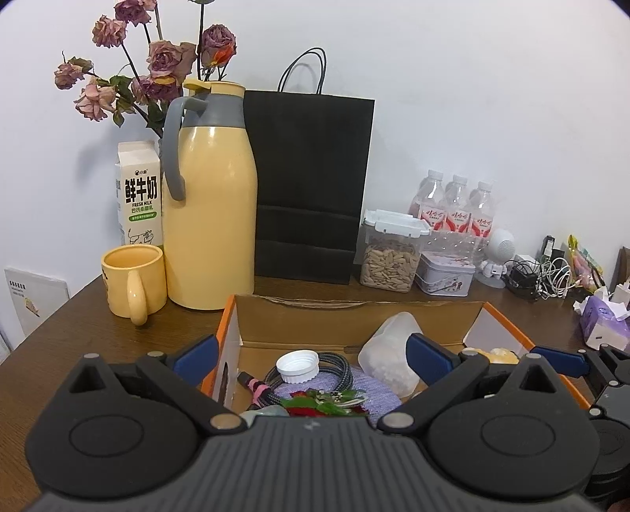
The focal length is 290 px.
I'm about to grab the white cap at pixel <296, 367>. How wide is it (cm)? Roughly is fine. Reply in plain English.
It measures about 4 centimeters.
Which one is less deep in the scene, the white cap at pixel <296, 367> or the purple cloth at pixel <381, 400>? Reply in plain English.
the purple cloth
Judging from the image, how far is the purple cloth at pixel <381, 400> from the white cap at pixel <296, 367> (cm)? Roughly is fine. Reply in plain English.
About 8 centimeters, straight-line.
